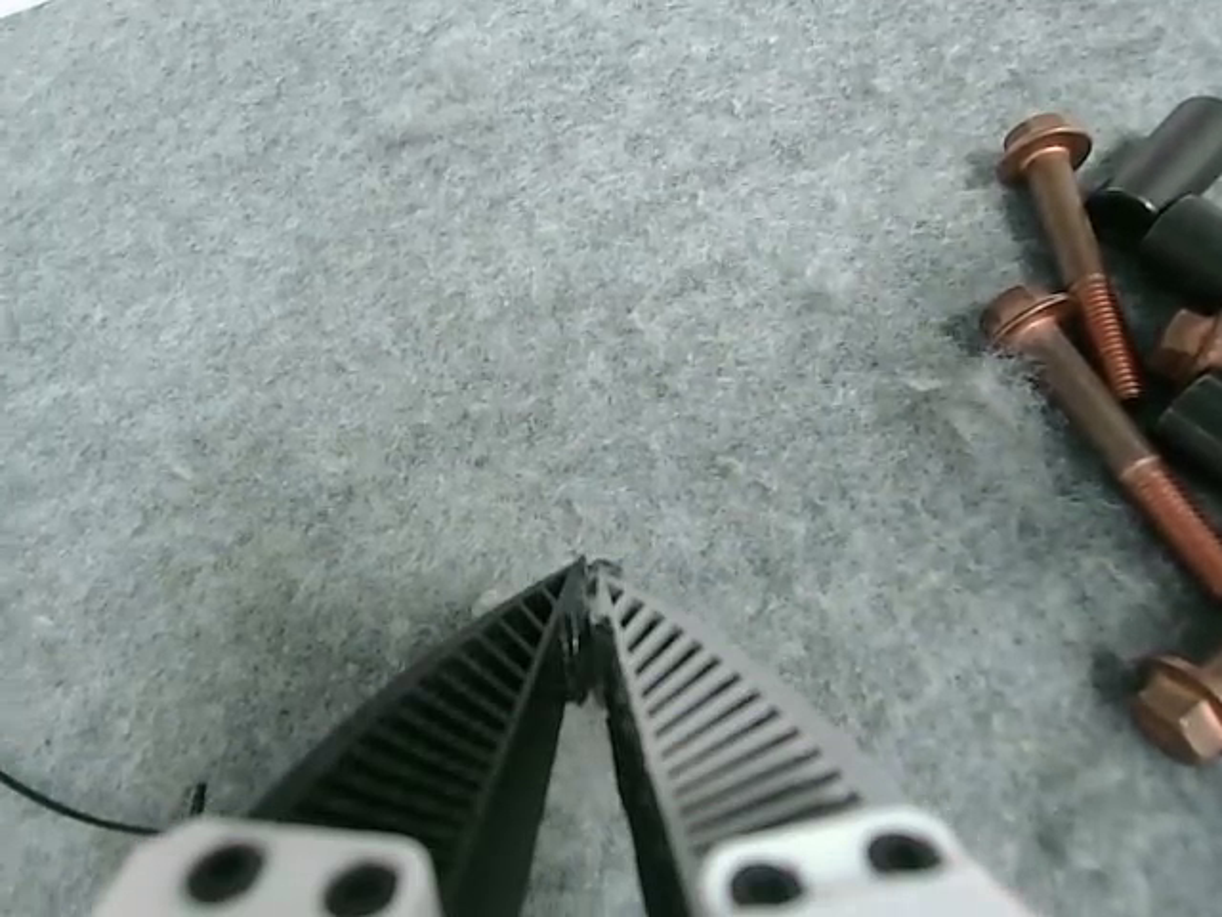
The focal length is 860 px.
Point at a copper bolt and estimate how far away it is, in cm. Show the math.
Pixel: (1190, 348)
Opposite edges: (1185, 310), (1185, 383)
Apparent span = 383 − 310 = 73 px
Real span ≈ 1.5 cm
Depth = focal length × real span / apparent span = 860 × 1.5 / 73 = 17.7 cm
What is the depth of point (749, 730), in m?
0.09
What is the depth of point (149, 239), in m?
0.30
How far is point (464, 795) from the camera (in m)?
0.09
